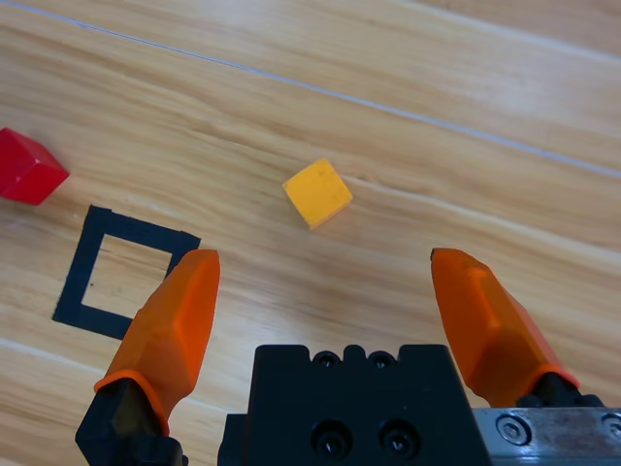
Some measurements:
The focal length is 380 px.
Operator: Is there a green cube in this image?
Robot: no
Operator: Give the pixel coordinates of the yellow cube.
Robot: (x=317, y=192)
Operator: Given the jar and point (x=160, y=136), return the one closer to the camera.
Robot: There isn't a jar in this view.
